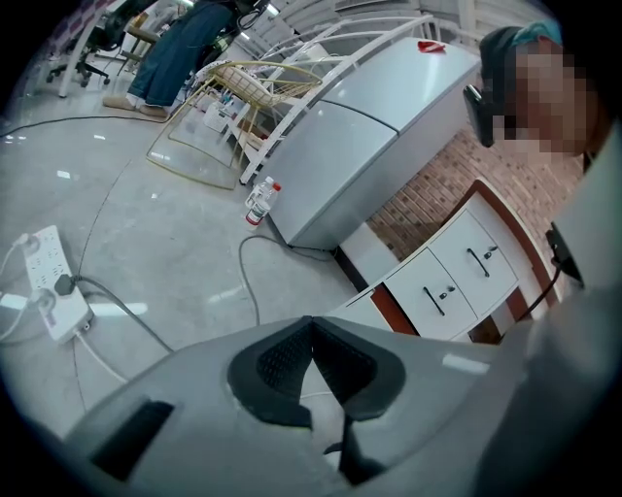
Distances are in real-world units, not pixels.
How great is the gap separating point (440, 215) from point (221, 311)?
120.4cm

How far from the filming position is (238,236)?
515 millimetres

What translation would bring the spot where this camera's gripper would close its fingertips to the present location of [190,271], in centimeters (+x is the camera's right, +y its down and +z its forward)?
(-30.8, 1.1, 18.8)

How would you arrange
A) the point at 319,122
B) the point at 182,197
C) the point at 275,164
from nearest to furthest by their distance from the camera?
1. the point at 182,197
2. the point at 319,122
3. the point at 275,164

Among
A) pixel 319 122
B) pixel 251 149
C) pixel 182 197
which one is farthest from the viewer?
pixel 251 149

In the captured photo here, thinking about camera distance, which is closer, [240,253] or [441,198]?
[240,253]

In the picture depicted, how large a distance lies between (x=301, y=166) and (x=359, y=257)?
2.311 feet

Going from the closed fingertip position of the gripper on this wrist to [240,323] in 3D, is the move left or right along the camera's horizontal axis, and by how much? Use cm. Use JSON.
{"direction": "left", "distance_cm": 18.1}

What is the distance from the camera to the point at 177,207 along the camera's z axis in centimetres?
37.3

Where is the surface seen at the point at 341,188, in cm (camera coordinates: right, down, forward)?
(11.0, -21.0, 51.9)

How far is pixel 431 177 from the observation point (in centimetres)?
80.0

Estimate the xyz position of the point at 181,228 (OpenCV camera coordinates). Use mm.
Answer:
(-382, -49, 345)

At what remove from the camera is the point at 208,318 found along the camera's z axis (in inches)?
10.37

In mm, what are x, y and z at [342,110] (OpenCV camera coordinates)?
(139, -615, 519)

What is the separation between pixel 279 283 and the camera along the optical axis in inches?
19.92

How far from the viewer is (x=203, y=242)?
381 millimetres

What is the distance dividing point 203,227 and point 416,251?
2.280 feet

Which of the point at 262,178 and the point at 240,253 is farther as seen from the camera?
the point at 262,178

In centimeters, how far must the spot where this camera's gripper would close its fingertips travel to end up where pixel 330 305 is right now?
57.8

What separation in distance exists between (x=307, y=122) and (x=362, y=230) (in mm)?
768

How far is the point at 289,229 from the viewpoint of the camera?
0.628 metres

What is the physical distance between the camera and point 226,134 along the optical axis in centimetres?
120.7

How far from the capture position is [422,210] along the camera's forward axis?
2.736 ft

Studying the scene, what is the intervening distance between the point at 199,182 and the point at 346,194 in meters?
0.642

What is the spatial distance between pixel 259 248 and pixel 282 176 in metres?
0.380

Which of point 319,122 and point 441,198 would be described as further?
point 441,198

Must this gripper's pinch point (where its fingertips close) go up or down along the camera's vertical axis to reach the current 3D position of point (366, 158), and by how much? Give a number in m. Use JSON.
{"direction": "up", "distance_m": 0.362}
